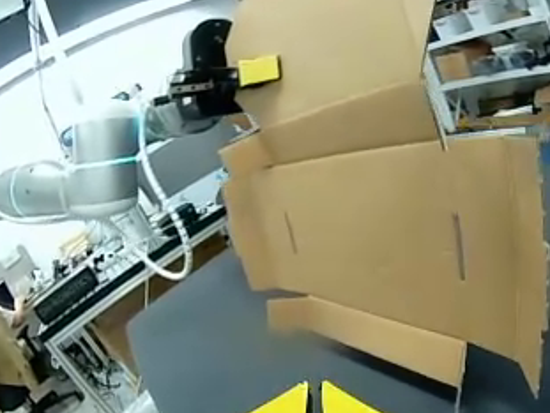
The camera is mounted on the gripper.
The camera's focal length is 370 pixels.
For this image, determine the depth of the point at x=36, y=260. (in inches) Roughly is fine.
111 inches.
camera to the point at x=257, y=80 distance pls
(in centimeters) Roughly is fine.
31 centimeters.
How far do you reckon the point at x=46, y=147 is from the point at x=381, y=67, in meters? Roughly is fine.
3.40 meters.
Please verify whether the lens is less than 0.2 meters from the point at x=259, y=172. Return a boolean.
False
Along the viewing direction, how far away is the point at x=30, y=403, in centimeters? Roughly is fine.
192 centimeters.
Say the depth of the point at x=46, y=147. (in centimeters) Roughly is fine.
285 centimeters.
